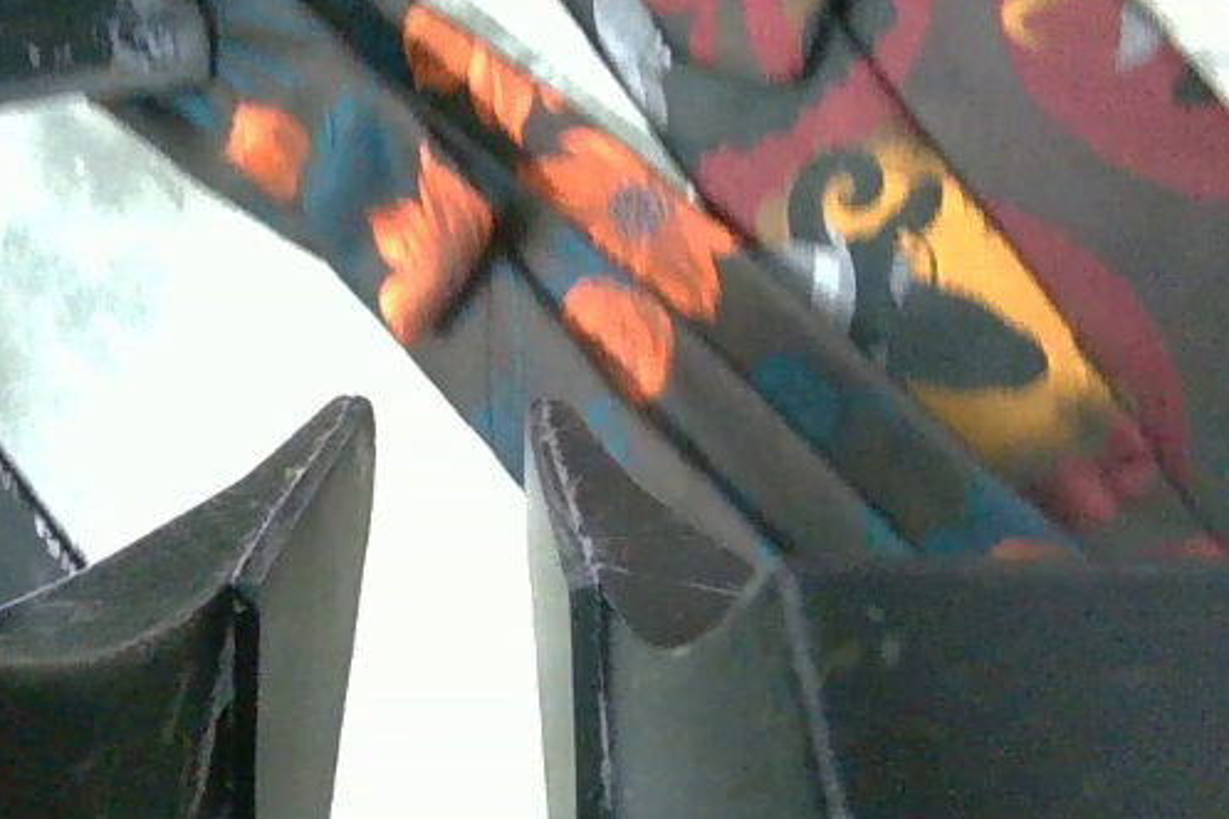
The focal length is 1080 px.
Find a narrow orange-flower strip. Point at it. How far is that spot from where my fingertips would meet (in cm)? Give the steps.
Where the fingertips would meet: at (447, 422), depth ≈ 14.9 cm
Narrow orange-flower strip: at (429, 228), depth ≈ 19.5 cm
Ahead = object depth − fingertip depth = 19.5 − 14.9 = 4.6 cm
Right of the fingertips ≈ -0.5 cm
Down from the fingertips ≈ -2.9 cm
Distance = √(ahead² + right² + down²) = √(4.6² + (-0.5)² + (-2.9)²) = 5.5 cm
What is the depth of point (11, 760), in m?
0.05
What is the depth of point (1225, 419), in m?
0.15
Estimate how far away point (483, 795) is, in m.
0.22
